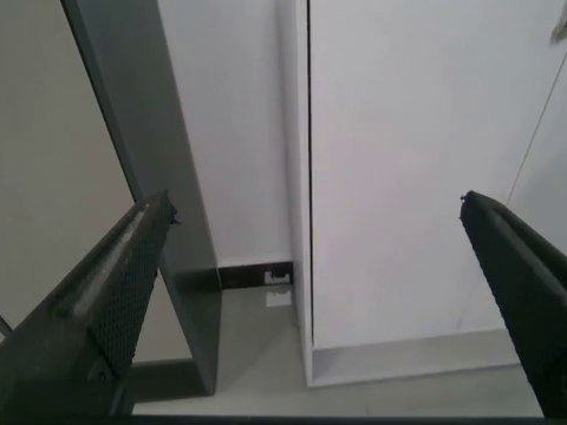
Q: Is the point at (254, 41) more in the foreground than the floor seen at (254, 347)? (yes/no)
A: Yes
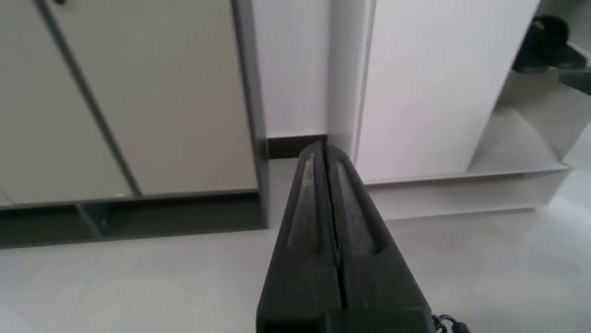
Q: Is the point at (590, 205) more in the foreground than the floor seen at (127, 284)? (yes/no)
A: No
